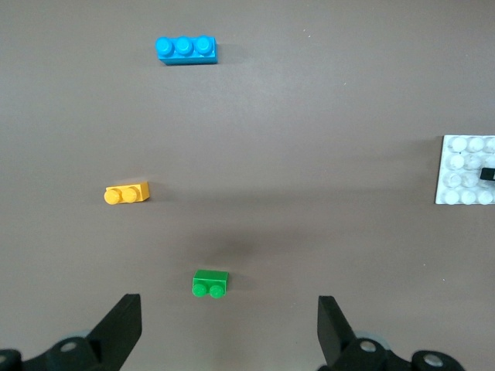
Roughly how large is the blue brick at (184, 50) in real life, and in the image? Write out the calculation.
Real size ≈ 9.4 cm
Edge pixels: (157, 51), (216, 49)
Size in pixels = sqrt((216 - 157)^2 + (51 - 49)^2) = 59 px
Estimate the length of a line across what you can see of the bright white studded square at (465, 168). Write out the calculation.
Real size ≈ 12.9 cm
Edge pixels: (465, 135), (465, 204)
Size in pixels = 204 - 135 = 69 px
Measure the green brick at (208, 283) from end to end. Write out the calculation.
Real size ≈ 6.5 cm
Edge pixels: (192, 282), (227, 285)
Size in pixels = sqrt((227 - 192)^2 + (285 - 282)^2) = 35 px
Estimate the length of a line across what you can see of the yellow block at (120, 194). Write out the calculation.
Real size ≈ 7.5 cm
Edge pixels: (104, 196), (148, 191)
Size in pixels = sqrt((148 - 104)^2 + (196 - 191)^2) = 44 px
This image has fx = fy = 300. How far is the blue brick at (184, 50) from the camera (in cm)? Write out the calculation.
Distance = focal length * real size / size in pixels = 300 * 9.4 / 59 = 47.8 cm
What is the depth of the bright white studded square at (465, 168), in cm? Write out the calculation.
Distance = focal length * real size / size in pixels = 300 * 12.9 / 69 = 56.1 cm
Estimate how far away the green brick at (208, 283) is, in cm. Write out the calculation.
Distance = focal length * real size / size in pixels = 300 * 6.5 / 35 = 55.7 cm
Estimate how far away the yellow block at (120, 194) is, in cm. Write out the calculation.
Distance = focal length * real size / size in pixels = 300 * 7.5 / 44 = 51.1 cm
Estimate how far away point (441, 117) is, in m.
0.540
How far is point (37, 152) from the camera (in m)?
0.557
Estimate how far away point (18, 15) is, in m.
0.513
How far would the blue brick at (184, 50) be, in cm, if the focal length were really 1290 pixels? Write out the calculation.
Distance = focal length * real size / size in pixels = 1290 * 9.4 / 59 = 205.5 cm
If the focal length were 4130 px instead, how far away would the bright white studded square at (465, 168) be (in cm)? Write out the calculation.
Distance = focal length * real size / size in pixels = 4130 * 12.9 / 69 = 772.1 cm
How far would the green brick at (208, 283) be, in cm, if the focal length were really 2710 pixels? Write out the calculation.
Distance = focal length * real size / size in pixels = 2710 * 6.5 / 35 = 503.3 cm
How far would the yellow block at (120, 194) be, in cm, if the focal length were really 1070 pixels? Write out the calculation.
Distance = focal length * real size / size in pixels = 1070 * 7.5 / 44 = 182.4 cm
